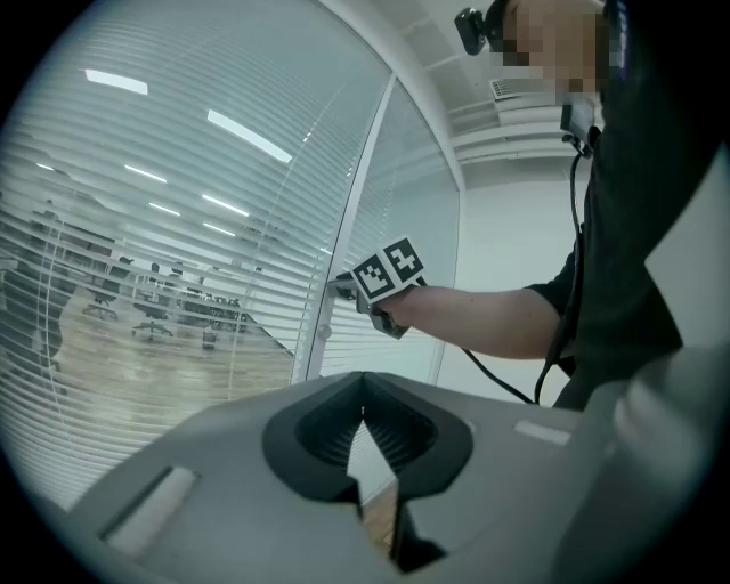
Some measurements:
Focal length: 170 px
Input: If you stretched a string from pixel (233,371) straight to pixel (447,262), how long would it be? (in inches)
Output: 38.8 in
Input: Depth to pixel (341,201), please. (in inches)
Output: 15.0 in
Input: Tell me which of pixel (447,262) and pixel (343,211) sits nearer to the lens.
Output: Pixel (343,211)
